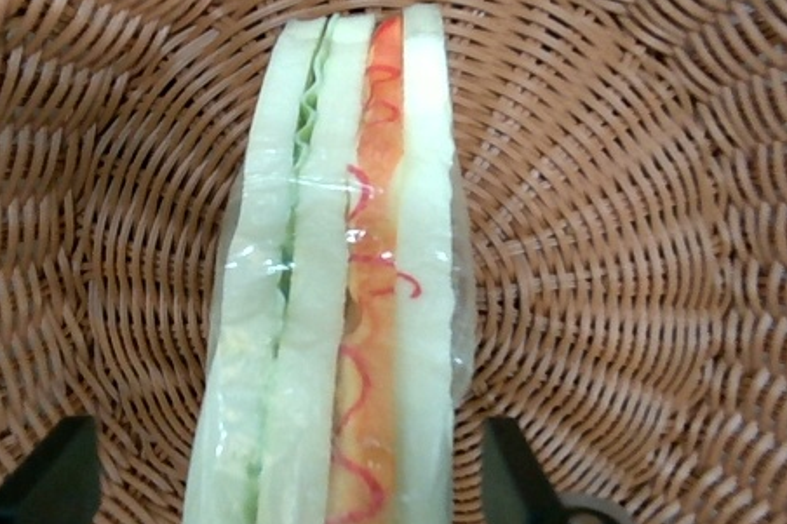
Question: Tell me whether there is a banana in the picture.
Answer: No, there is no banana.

Question: whats the distance gripper tips -> the sandwich located at (x=333, y=329)
(Unit: cm) Use a full sentence.
Answer: The sandwich located at (x=333, y=329) is located 4.2 centimeters from the end effector's fingertips.

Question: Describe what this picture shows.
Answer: A plastic-wrapped sandwich with white, green and orange-red layers lies in a brown woven basket, with dark gripper fingers visible at the bottom edges.

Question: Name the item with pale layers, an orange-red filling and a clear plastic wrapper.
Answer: It looks like a wrapped sandwich, possibly a toy one.

